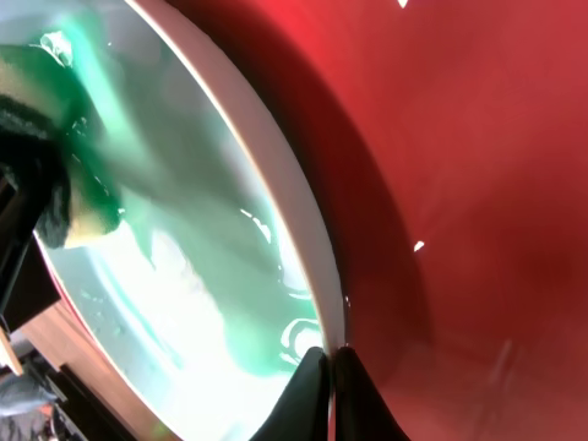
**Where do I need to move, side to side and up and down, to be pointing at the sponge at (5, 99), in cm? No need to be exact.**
11 cm to the left, then 5 cm up

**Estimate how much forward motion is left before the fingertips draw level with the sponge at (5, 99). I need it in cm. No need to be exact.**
7 cm

